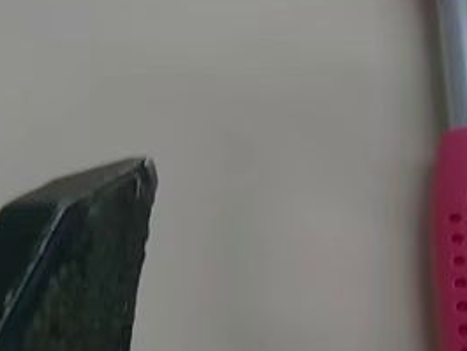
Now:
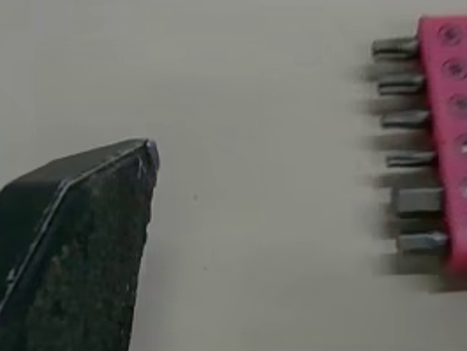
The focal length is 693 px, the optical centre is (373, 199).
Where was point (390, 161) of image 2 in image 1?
out of view
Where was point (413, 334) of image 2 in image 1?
out of view
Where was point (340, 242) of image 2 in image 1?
out of view
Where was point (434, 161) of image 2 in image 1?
out of view
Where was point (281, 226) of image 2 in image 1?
out of view
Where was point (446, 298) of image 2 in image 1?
out of view
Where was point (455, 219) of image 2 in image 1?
out of view
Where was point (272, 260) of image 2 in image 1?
out of view
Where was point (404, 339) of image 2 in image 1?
out of view
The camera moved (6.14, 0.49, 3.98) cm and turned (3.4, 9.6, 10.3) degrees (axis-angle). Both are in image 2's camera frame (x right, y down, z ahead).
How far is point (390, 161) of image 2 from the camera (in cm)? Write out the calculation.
In image 1: out of view, so can't triangulate
Estimated depth ≈ 12.5 cm
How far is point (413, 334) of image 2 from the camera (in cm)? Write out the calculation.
In image 1: out of view, so can't triangulate
Estimated depth ≈ 11.1 cm
